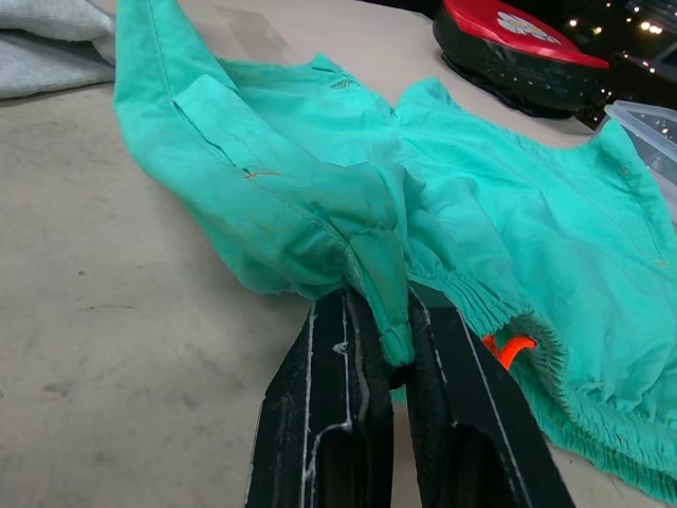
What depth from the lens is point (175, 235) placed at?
18.7cm

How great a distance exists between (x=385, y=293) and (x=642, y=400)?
0.150 m

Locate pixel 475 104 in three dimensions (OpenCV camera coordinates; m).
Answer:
(0.154, -0.166, 0.458)

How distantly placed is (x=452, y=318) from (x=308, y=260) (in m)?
0.036

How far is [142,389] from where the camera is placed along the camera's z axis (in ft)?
0.438

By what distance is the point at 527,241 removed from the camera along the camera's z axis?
0.680 feet

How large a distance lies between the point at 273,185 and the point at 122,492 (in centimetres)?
9.3

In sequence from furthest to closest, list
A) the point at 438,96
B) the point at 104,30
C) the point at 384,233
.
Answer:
the point at 438,96 > the point at 104,30 > the point at 384,233

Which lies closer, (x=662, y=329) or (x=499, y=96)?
(x=662, y=329)

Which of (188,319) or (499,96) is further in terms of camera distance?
(499,96)

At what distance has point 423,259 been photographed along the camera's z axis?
14.5 centimetres

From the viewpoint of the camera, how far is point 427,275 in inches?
5.37

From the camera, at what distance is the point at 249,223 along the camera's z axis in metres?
0.104

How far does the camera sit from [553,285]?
182 mm

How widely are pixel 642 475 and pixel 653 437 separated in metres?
0.014

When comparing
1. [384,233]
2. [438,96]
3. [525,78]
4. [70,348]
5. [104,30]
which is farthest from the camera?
[525,78]

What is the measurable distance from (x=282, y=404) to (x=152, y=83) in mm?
163

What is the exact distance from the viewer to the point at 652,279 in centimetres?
22.2

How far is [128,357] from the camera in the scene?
0.461 feet

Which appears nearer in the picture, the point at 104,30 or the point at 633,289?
the point at 633,289

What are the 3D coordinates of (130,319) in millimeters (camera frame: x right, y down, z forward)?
(-76, 24, 151)

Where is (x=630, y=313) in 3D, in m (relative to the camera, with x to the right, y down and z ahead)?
(0.133, 0.027, 0.185)

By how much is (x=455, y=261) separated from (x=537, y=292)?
52 mm
